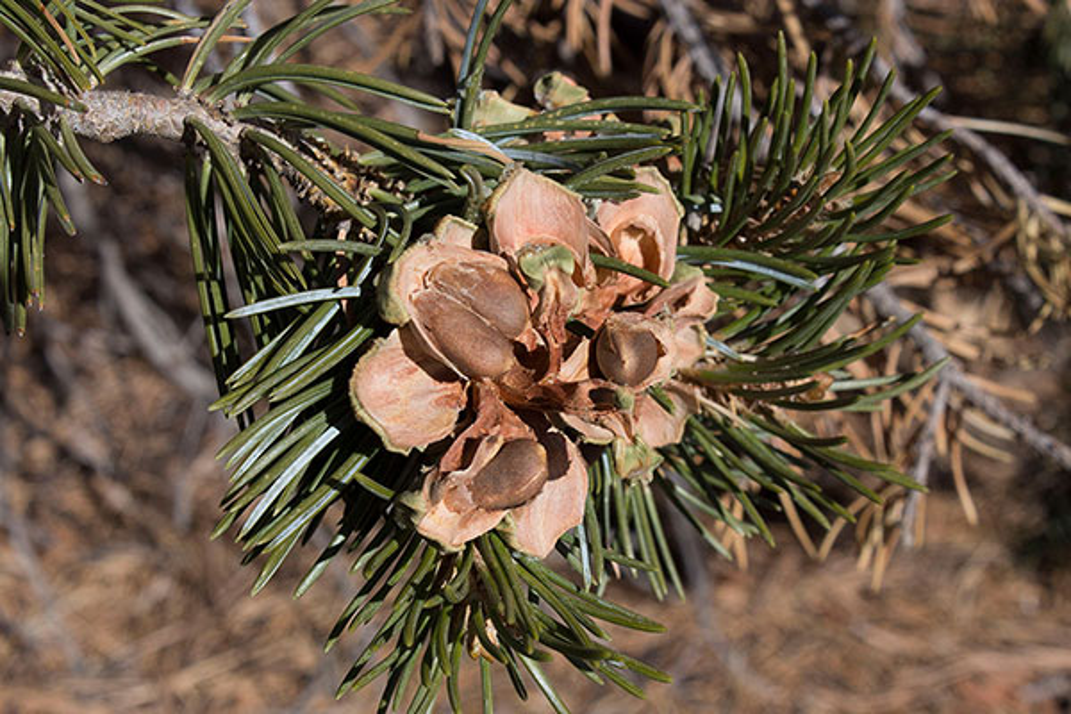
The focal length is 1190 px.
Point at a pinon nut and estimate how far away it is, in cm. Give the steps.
Pixel: (464, 336)
Edge pixels: (416, 297), (506, 372)
Apparent size = √((506 - 416)² + (372 - 297)²) = 117 px
Real size ≈ 1.4 cm
Depth = focal length × real size / apparent size = 1190 × 1.4 / 117 = 14.2 cm
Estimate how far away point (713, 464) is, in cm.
17.5
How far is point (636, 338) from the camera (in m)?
0.14
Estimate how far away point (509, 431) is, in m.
0.14
